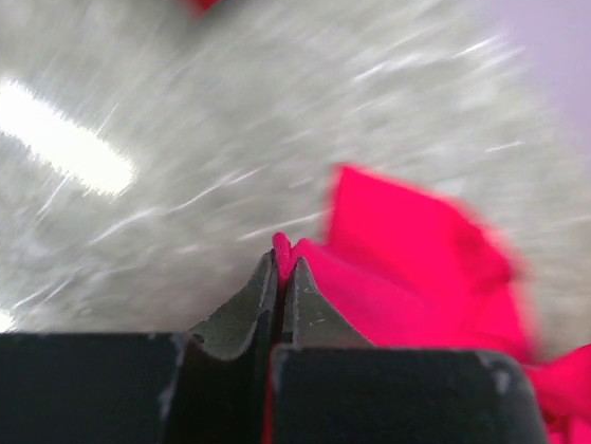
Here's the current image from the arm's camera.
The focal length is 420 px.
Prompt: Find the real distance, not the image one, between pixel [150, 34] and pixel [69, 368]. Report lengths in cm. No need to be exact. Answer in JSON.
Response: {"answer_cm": 30}

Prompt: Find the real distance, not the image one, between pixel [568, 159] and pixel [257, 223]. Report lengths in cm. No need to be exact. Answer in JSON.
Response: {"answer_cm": 43}

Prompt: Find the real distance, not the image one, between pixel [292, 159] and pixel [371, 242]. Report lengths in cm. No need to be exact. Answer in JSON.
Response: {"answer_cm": 10}

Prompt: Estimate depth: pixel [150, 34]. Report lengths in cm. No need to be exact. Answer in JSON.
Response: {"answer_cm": 28}

